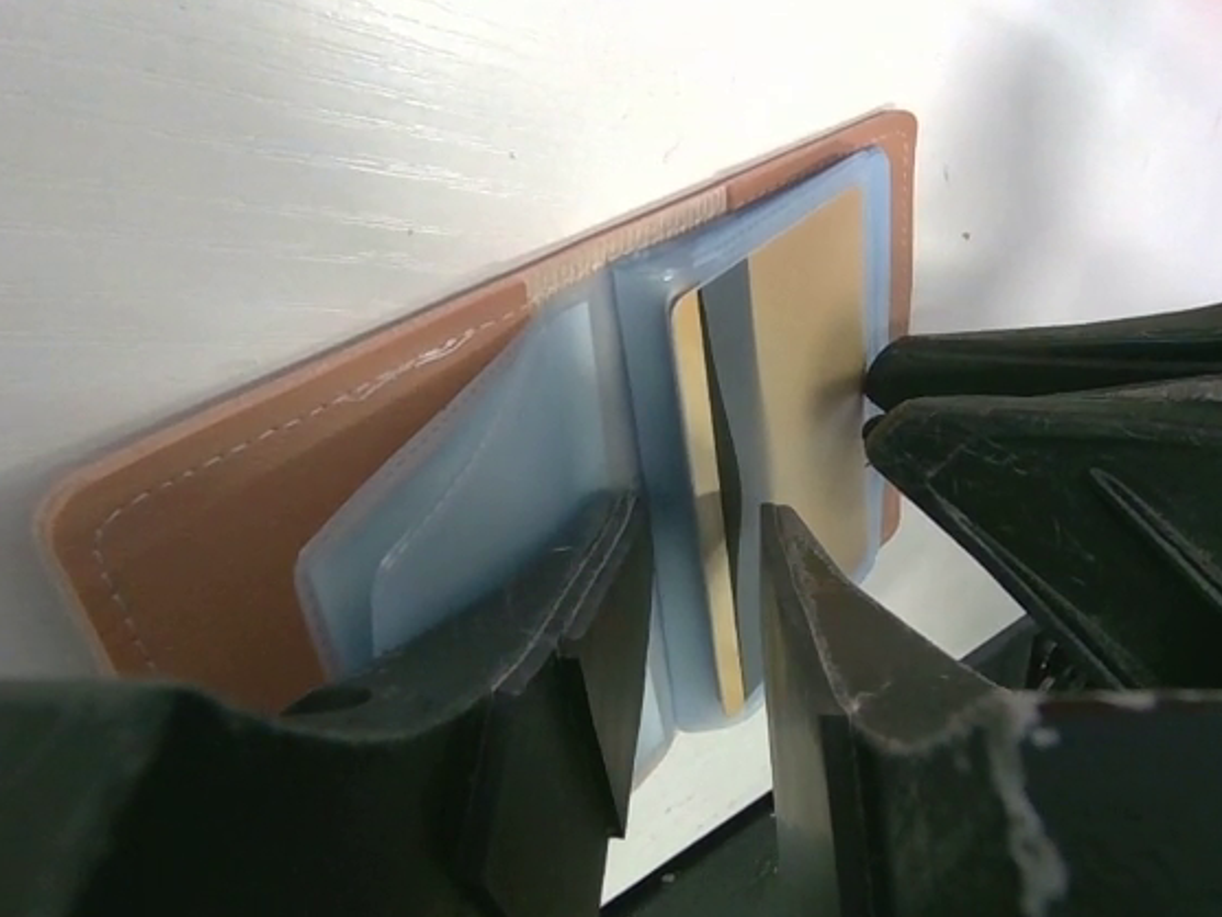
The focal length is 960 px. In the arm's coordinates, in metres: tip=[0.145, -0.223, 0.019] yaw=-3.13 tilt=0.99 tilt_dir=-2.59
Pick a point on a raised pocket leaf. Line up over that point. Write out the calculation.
Raised pocket leaf: pixel (665, 424)
Spot straight below the gripper: (681, 510)
Gap right in the picture ≈ -0.001 m
Gap up in the picture ≈ 0.015 m
Picture right, in the arm's axes = (cos(yaw), sin(yaw)) = (cos(-3.13), sin(-3.13)) = (-1.000, -0.012)
Picture up, in the arm's axes = (-sin(yaw), cos(yaw)) = (0.012, -1.000)
Move = gap right × picture right + gap up × picture up = -0.001 × (-1.000, -0.012) + 0.015 × (0.012, -1.000) = (0.001, -0.015) m
New position = tip + move = (0.145, -0.223) + (0.001, -0.015) = (0.146, -0.238) m
Length of the move = √(0.001² + (-0.015)²) = 0.015 m
Lined up before moving (within 0.02 m)? 0.015 < 0.02, so yes
